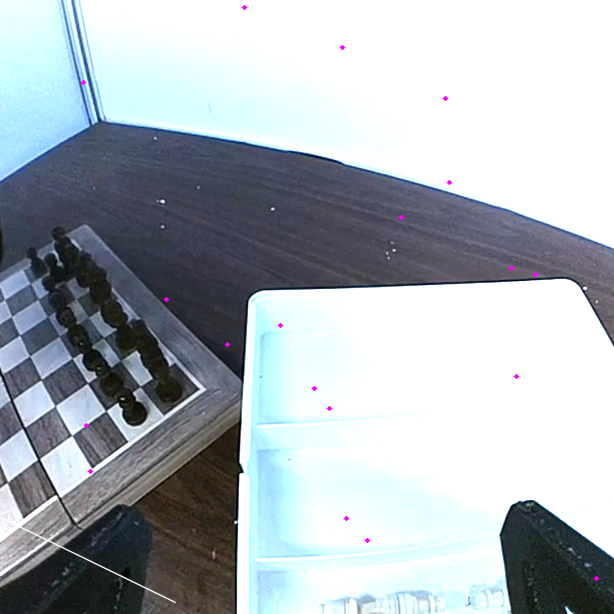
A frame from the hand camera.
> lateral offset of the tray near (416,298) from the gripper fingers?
71 mm to the right
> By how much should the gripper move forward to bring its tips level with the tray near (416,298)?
236 mm
